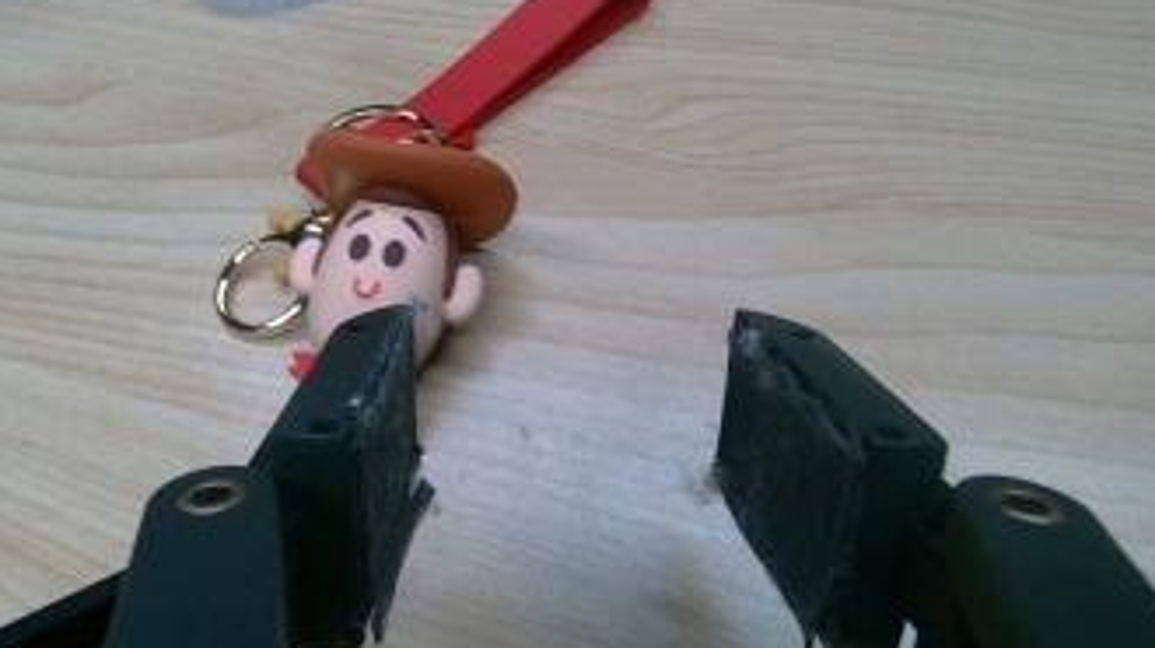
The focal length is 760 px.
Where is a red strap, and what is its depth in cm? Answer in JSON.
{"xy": [589, 1], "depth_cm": 18.7}
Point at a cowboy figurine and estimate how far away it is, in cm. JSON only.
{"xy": [421, 197], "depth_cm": 14.0}
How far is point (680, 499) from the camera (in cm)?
12.9
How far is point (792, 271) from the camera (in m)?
0.154
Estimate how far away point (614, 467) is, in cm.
13.4
